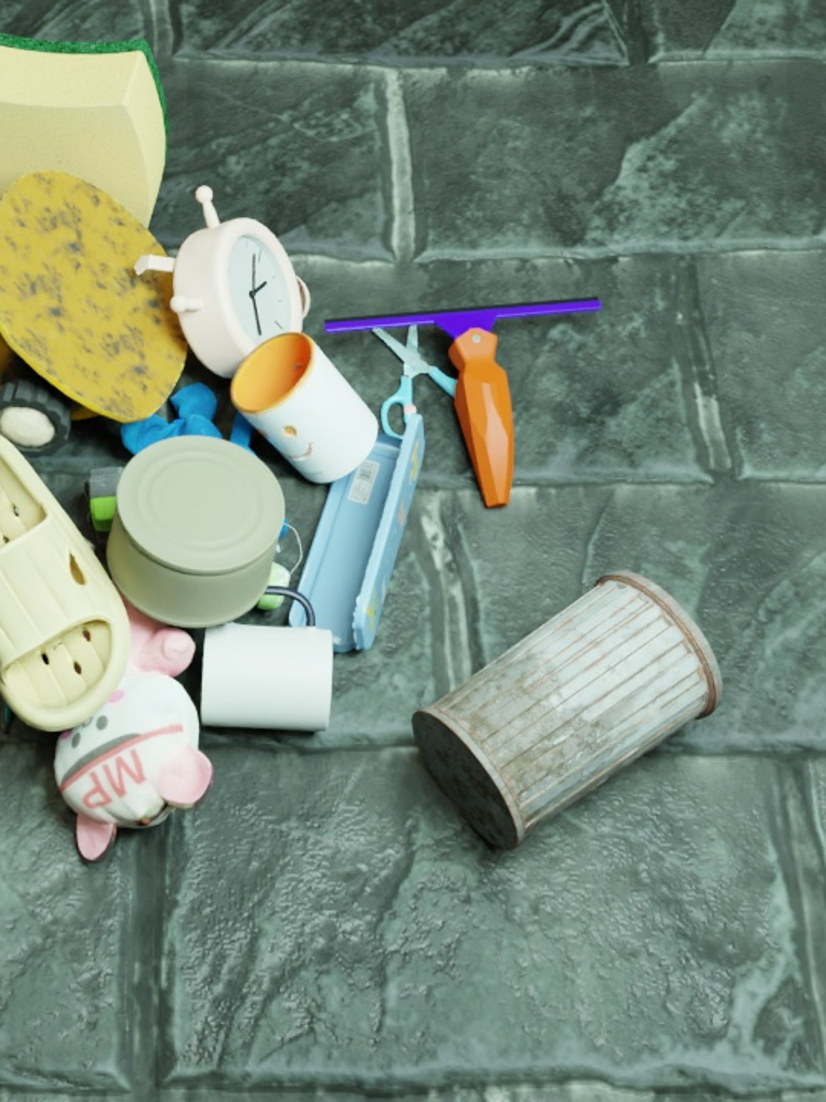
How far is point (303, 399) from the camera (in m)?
1.128
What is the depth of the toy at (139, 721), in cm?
107.1
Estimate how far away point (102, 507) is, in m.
1.148
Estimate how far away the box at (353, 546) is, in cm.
115.3
